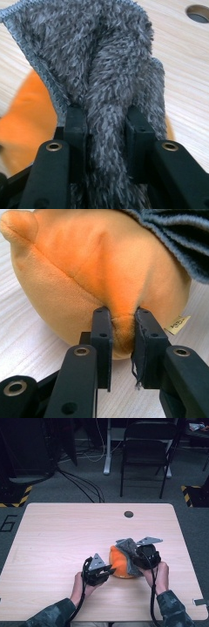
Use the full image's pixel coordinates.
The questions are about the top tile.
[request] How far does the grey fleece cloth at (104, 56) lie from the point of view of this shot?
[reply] 0.097 metres.
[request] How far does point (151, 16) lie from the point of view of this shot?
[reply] 0.327 metres.
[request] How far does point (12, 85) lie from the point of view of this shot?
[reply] 0.239 metres.
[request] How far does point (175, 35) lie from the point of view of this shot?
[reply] 0.308 metres.
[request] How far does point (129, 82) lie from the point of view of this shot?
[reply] 0.094 metres.
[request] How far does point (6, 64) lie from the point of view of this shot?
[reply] 0.255 metres.
